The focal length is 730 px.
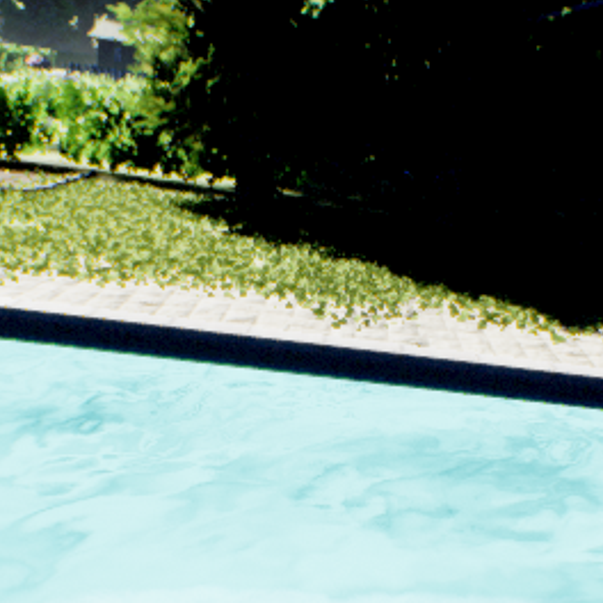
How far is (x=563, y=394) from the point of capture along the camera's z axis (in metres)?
7.82

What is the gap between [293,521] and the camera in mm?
8487

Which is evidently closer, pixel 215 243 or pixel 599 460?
pixel 599 460

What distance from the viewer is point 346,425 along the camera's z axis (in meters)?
8.12

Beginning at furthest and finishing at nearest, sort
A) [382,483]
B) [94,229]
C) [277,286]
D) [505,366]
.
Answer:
[94,229] → [277,286] → [382,483] → [505,366]

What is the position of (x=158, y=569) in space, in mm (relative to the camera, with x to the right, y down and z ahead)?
(-1671, 3172, 8227)

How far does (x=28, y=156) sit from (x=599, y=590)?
1744 centimetres

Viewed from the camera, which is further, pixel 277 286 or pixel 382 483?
pixel 277 286

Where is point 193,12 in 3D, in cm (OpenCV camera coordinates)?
(-210, -552, 1606)

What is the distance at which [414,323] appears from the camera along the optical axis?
9.07 m

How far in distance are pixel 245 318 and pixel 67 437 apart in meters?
2.47

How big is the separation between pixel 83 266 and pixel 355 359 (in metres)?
4.22

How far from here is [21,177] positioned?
55.1 ft

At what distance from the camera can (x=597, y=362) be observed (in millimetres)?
8285

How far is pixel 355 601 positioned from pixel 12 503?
4297mm

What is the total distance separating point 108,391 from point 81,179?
979 centimetres

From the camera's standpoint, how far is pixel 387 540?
845 centimetres

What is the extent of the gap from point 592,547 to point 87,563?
604 cm

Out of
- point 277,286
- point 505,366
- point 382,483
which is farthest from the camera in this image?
point 277,286

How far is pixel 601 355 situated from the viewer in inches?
337

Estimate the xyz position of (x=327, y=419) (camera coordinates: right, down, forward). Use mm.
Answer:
(307, 1365, 8111)

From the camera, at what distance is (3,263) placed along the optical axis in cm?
966

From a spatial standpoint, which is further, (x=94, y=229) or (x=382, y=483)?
(x=94, y=229)
